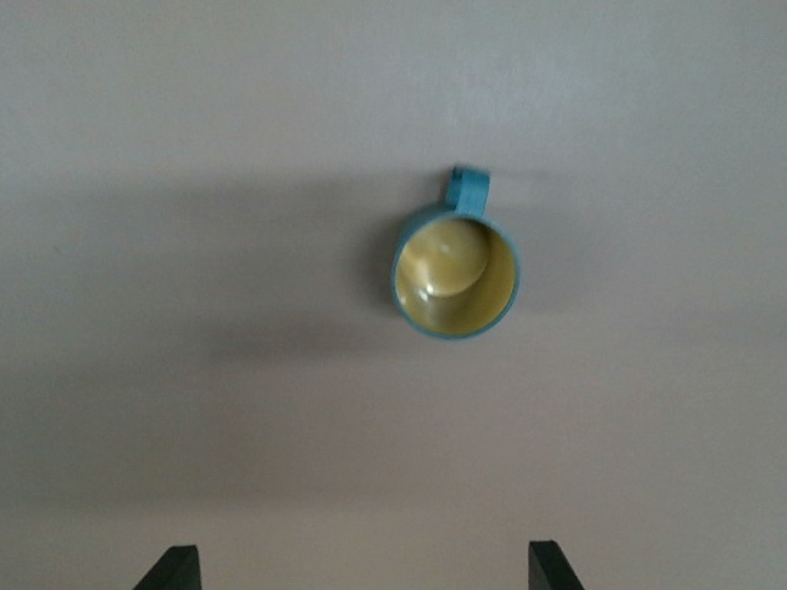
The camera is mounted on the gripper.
can u tell if the cup handle is left or right of gripper
right

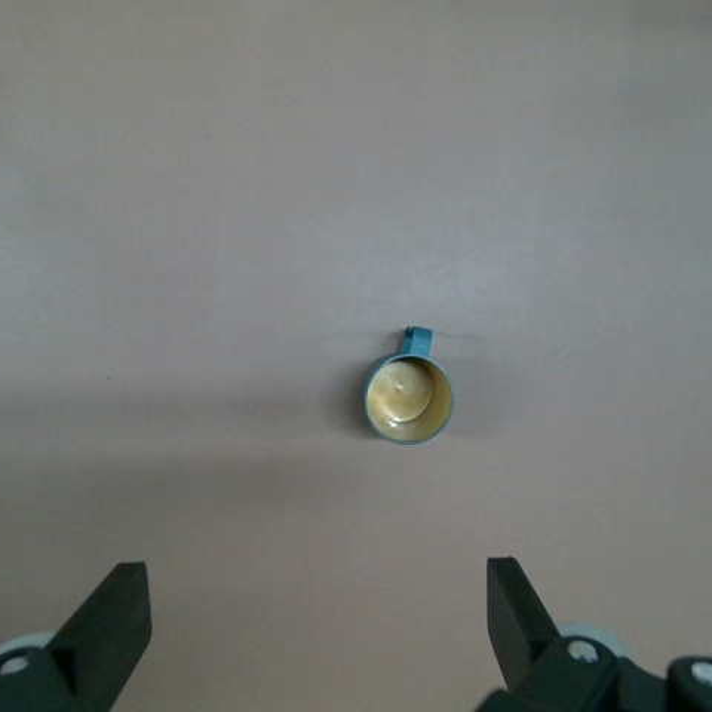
can u tell if the cup handle is left or right of gripper
right

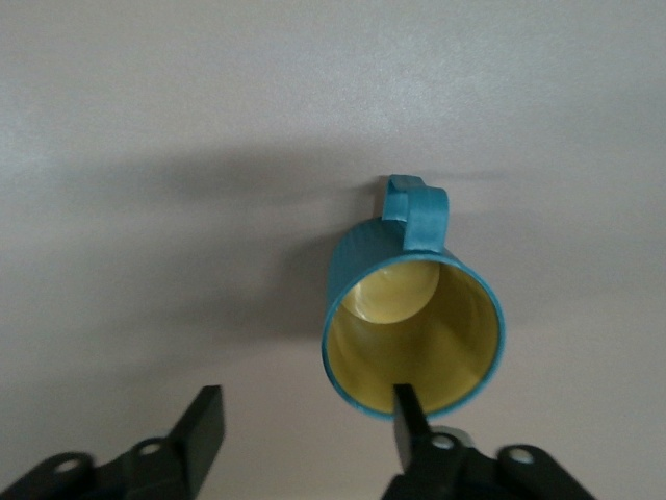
can u tell if the cup handle is left or right of gripper
right

